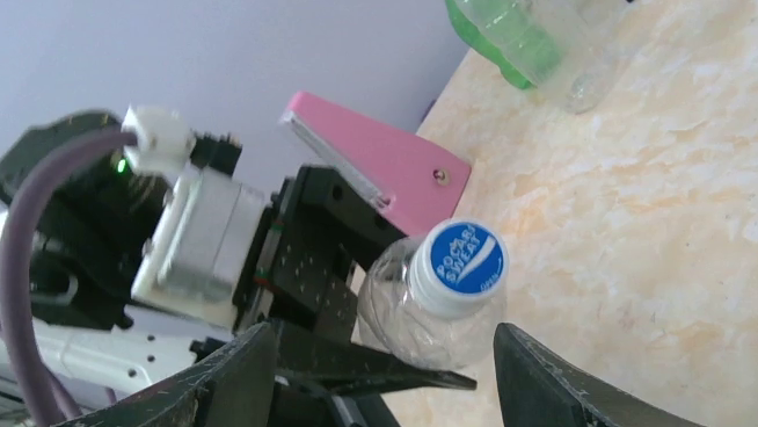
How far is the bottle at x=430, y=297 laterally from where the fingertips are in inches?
Right 0.6 inches
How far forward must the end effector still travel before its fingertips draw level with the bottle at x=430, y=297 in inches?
0.7 inches
